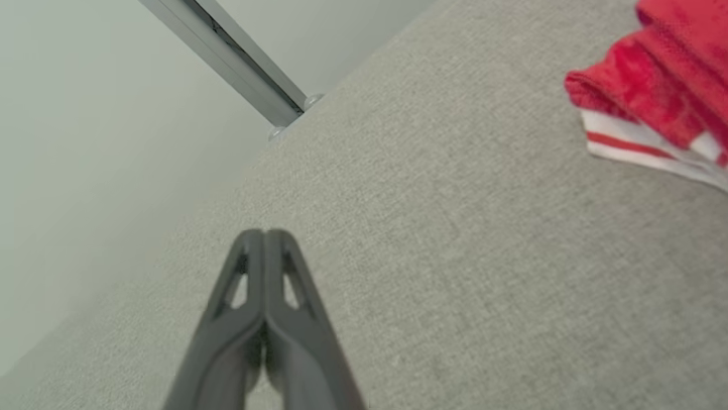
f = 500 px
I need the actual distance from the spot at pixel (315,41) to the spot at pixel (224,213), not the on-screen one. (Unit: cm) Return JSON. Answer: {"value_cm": 38.0}
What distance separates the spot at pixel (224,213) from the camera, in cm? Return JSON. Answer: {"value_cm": 37.3}
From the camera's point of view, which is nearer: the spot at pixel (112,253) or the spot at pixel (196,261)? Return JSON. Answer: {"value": "spot at pixel (196,261)"}
